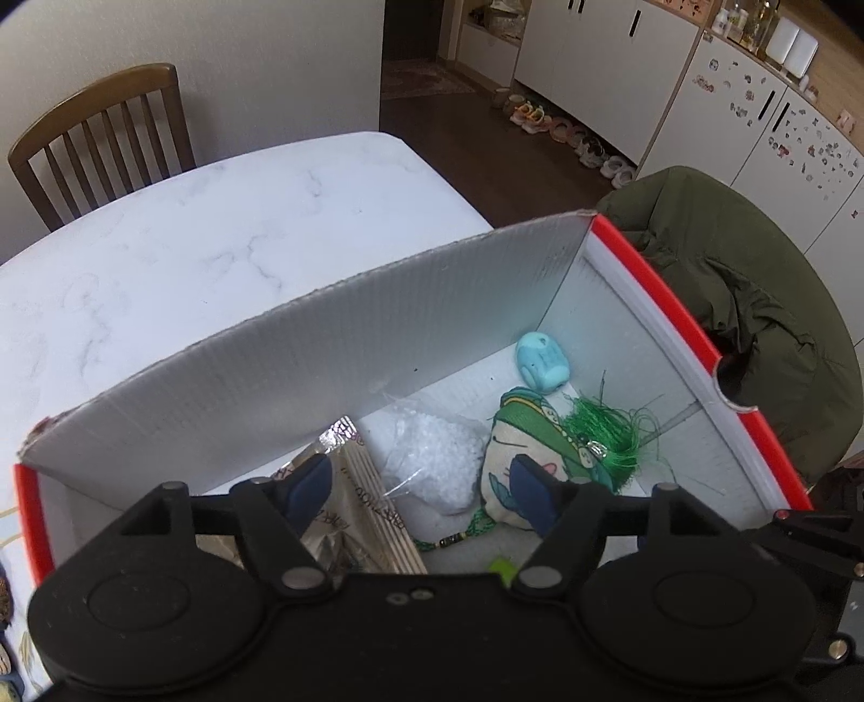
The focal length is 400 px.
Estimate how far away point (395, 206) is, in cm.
31.2
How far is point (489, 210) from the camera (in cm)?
145.2
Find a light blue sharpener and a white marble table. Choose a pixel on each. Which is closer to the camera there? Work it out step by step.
Light blue sharpener: pixel (543, 360), depth ~ 22.6 cm
White marble table: pixel (189, 243), depth ~ 27.5 cm
Depths: 22.6 < 27.5
Closer: light blue sharpener
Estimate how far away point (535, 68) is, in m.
1.669
